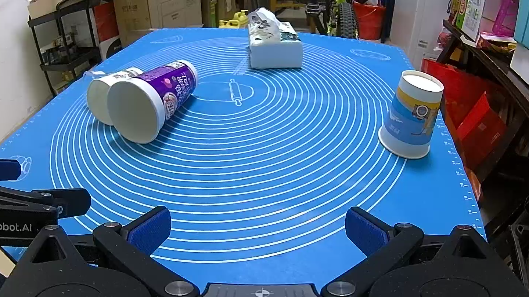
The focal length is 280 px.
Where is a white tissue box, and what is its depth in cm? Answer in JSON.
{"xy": [267, 54], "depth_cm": 44.7}
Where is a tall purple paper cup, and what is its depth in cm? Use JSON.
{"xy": [143, 101], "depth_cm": 27.5}
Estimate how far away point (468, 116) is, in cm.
71.7
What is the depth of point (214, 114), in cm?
35.4
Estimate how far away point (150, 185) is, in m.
0.26
